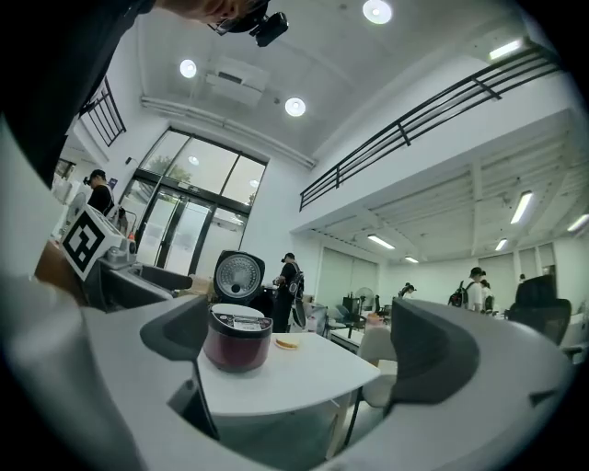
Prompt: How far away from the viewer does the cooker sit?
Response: 1 foot

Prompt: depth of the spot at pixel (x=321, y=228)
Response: 13 feet

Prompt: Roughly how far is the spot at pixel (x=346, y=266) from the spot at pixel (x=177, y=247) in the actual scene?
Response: 17 feet

